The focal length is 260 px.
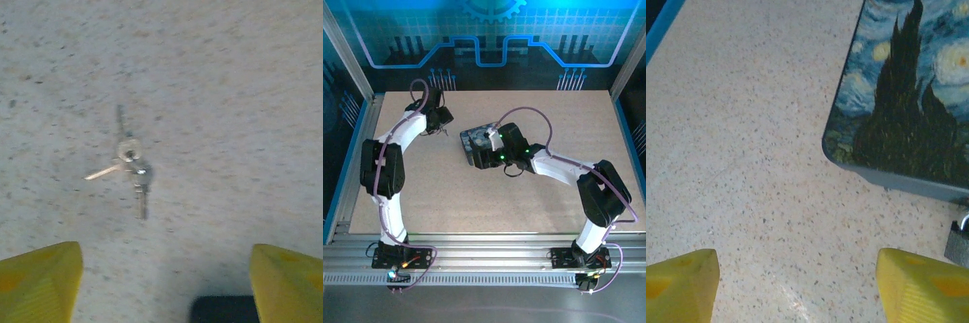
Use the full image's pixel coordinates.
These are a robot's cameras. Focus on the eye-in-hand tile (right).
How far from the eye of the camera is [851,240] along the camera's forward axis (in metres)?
0.203

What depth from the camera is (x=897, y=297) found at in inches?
3.04

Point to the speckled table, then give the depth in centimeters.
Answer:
(731, 148), 29.2 centimeters

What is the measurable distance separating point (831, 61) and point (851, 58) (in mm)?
107

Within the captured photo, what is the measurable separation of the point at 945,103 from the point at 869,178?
0.077 m

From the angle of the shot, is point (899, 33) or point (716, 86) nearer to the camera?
point (899, 33)

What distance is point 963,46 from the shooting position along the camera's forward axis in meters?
0.129

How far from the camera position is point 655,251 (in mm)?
309

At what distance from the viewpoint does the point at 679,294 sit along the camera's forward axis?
63 millimetres

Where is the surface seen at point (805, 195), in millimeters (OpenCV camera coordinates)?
(-2, 30, 232)

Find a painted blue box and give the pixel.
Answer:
[926,101]

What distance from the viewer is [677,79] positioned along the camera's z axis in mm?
388

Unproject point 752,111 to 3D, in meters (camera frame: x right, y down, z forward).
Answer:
(-0.062, -0.056, 0.292)

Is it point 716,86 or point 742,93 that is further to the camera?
point 716,86

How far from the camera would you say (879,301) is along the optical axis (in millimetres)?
183

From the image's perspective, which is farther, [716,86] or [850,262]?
[716,86]

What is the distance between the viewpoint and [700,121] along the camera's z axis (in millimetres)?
333

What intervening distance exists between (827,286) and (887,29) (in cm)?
18.0

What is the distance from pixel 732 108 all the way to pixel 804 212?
160mm
